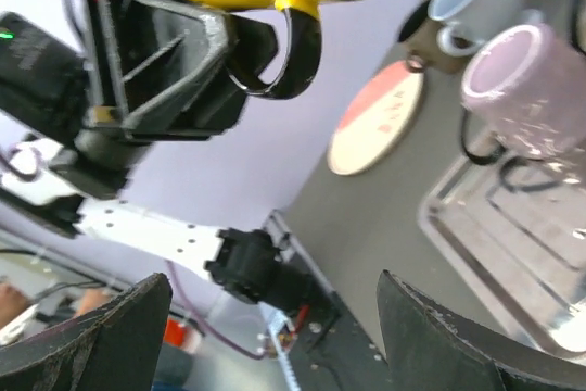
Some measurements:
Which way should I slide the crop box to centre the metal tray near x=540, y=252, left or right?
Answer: right
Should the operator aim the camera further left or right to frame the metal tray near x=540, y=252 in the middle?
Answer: right
